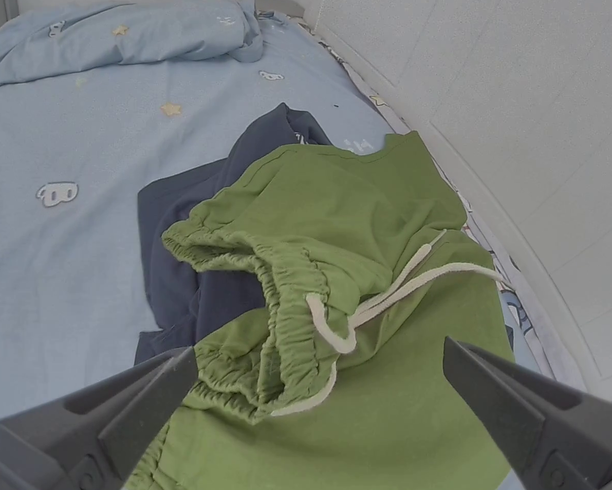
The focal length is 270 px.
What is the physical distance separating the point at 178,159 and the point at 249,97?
192mm

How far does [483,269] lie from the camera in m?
0.189

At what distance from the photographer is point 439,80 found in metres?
0.390

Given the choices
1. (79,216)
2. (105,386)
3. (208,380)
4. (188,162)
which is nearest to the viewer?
(105,386)

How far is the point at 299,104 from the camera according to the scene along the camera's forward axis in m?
0.431

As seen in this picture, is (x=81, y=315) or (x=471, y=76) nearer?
(x=81, y=315)

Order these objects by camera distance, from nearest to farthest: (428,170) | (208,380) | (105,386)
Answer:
1. (105,386)
2. (208,380)
3. (428,170)

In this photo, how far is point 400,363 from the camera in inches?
6.68

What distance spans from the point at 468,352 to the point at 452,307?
13.3 centimetres

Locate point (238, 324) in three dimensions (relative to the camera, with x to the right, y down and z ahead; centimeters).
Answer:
(-4.7, 5.5, 18.0)

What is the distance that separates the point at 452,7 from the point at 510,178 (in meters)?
0.315

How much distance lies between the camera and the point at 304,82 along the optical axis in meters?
0.486

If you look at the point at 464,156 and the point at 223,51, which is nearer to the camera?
the point at 464,156

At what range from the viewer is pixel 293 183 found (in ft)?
0.785

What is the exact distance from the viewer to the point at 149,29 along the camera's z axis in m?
0.382

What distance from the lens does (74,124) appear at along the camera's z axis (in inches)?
11.09

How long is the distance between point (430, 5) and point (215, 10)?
48.2 cm

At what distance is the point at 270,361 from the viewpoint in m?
0.123

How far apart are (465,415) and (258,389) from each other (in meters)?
0.136

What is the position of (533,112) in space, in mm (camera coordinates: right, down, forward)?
(307, -170, 258)

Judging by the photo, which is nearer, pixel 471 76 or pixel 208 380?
pixel 208 380

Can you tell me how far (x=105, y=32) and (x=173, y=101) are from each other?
0.901 feet

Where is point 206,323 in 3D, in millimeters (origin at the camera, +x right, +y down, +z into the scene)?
(-75, 60, 194)
